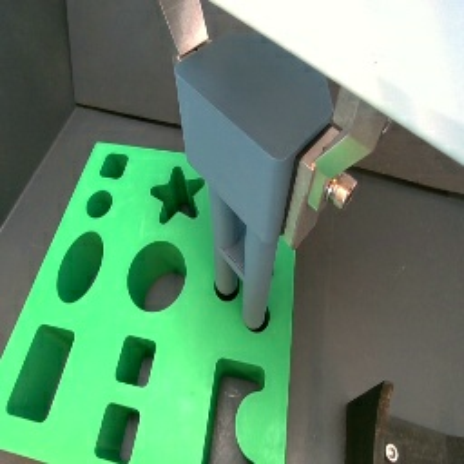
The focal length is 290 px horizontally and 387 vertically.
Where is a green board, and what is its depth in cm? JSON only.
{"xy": [87, 359], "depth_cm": 22.5}
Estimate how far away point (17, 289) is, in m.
0.307
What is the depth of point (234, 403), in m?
0.252
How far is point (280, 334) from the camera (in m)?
0.227
